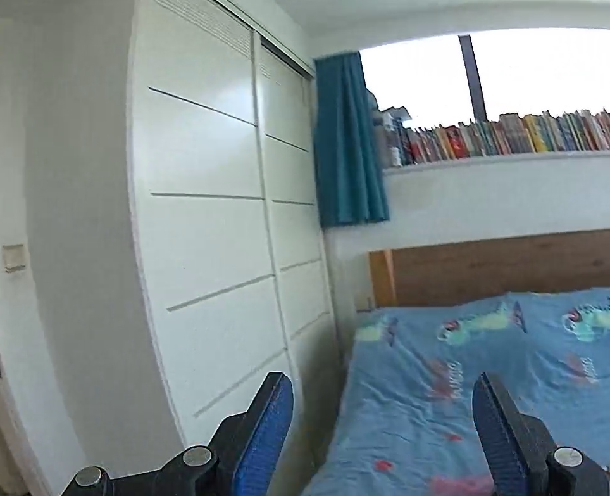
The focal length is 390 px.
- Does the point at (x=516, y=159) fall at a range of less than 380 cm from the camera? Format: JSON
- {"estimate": true}
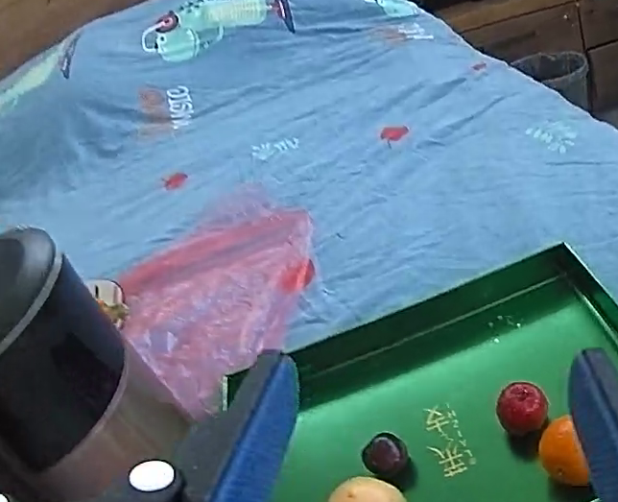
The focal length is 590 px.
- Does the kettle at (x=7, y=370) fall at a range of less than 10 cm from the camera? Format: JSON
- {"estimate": false}
